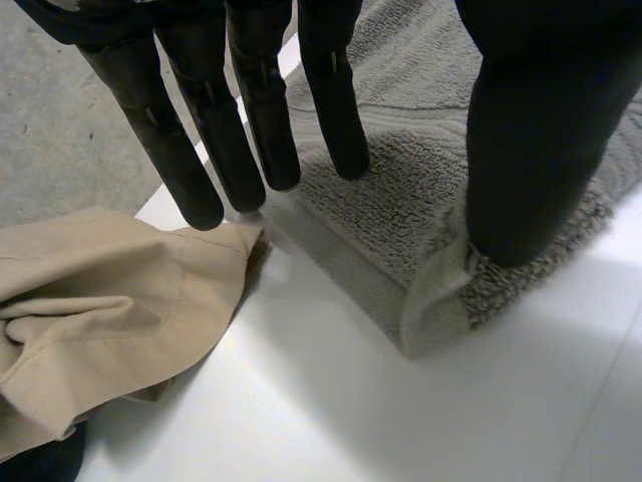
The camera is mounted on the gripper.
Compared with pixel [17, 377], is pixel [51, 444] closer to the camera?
no
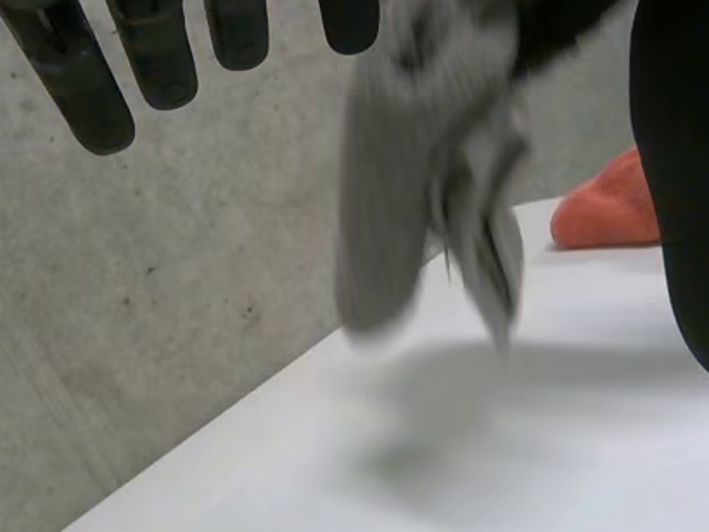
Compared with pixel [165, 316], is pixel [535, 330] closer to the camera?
yes
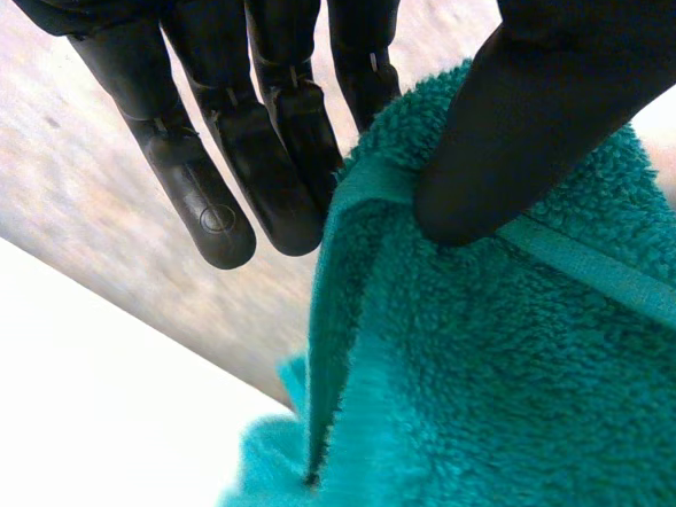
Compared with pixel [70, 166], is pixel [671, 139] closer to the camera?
yes
